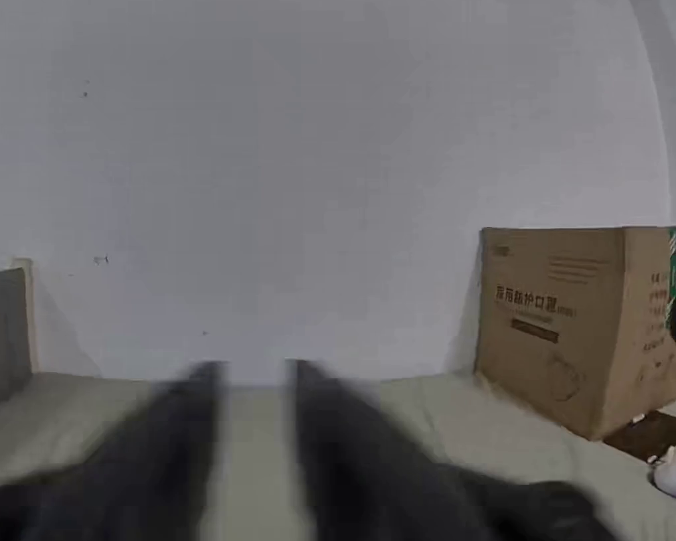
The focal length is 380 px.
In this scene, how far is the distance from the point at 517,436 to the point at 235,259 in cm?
91.9

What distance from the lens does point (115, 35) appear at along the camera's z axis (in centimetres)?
92.2

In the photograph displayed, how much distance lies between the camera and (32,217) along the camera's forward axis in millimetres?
927

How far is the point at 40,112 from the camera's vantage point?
888 mm

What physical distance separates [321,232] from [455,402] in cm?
65.1

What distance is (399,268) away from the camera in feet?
4.055

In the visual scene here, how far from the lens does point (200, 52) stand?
1006mm

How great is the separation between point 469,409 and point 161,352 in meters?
0.923

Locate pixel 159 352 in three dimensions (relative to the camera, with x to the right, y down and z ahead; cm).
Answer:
(-54.3, 27.4, 107.5)

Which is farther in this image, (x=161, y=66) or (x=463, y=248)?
(x=463, y=248)

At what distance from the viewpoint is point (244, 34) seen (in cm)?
103.6

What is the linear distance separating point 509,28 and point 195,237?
147.3cm

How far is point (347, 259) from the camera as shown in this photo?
119.0 centimetres

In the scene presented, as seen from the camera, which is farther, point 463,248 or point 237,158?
point 463,248

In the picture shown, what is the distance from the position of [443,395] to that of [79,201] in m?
1.275

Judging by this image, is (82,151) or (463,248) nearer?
(82,151)

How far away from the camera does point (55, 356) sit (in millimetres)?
992

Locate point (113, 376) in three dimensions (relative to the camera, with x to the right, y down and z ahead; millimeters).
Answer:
(-697, 371, 1047)

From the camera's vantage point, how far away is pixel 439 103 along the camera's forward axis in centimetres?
121.8

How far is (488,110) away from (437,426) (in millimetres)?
1070

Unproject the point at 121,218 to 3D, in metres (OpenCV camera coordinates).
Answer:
(-0.651, -0.147, 1.005)
